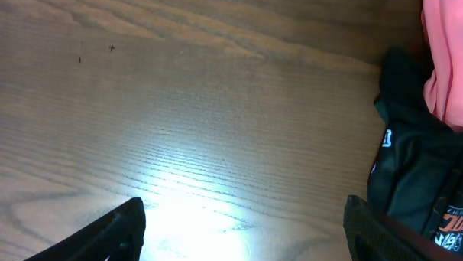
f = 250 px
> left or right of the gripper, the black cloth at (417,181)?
right
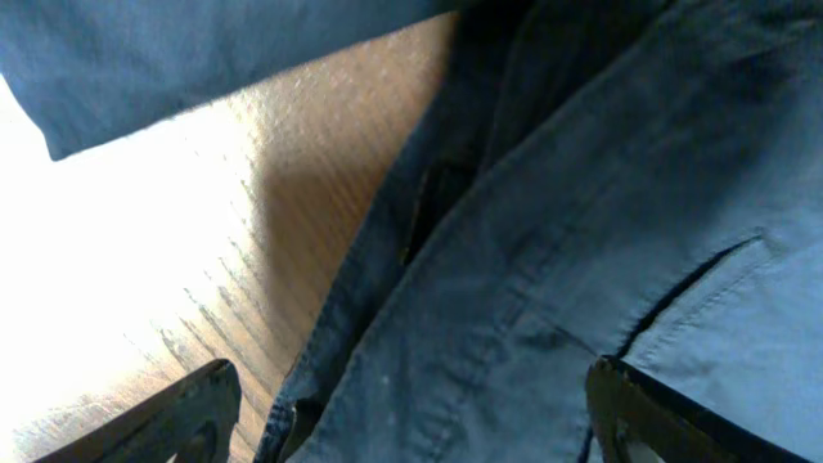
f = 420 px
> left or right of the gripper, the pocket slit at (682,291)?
right
